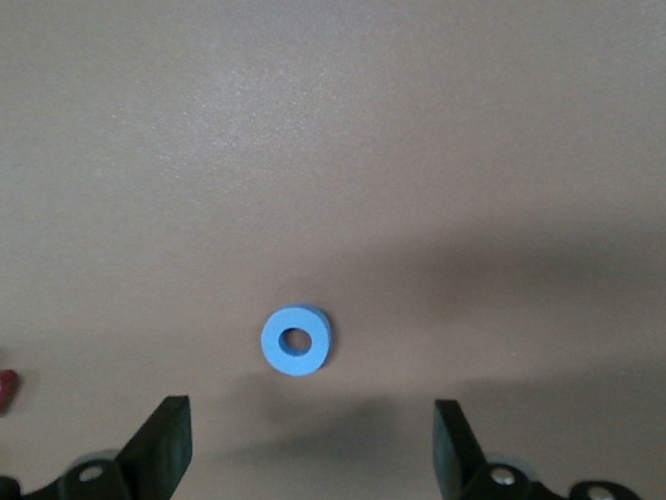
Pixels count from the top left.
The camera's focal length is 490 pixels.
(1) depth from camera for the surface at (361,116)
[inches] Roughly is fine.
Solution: 7 in
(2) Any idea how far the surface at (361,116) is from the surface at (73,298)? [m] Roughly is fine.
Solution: 0.13 m
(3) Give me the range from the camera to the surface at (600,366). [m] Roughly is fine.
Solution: 0.17 m
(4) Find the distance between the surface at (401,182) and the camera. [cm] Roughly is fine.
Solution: 17 cm
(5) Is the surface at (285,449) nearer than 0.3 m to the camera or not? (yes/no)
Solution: yes
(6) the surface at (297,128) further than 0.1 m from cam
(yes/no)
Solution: yes
